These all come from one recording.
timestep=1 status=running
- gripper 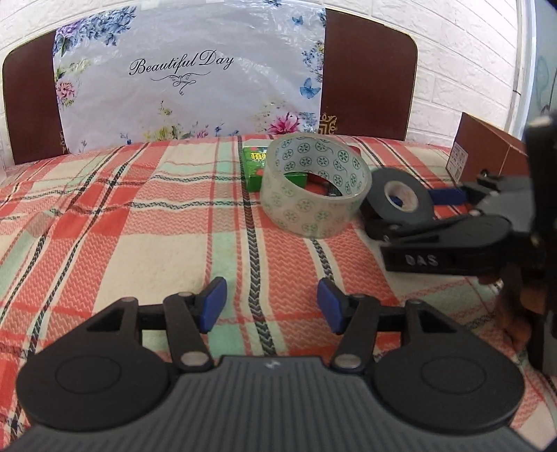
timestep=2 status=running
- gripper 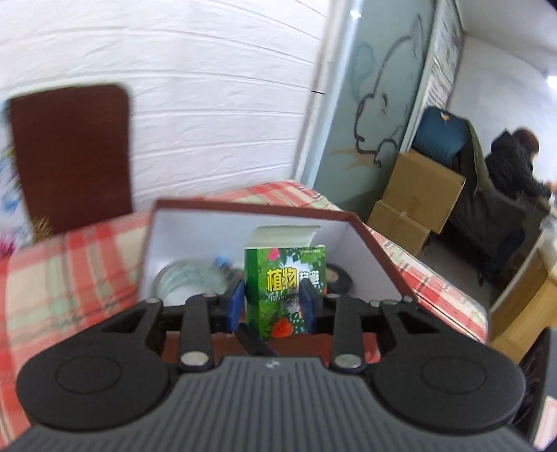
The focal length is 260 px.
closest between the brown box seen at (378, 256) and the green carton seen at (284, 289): green carton
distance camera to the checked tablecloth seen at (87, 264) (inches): 11.5
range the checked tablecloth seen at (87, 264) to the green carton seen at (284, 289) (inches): 12.0
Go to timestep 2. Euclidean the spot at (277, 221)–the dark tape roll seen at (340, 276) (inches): 4.8
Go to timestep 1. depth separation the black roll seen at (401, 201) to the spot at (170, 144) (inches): 5.2
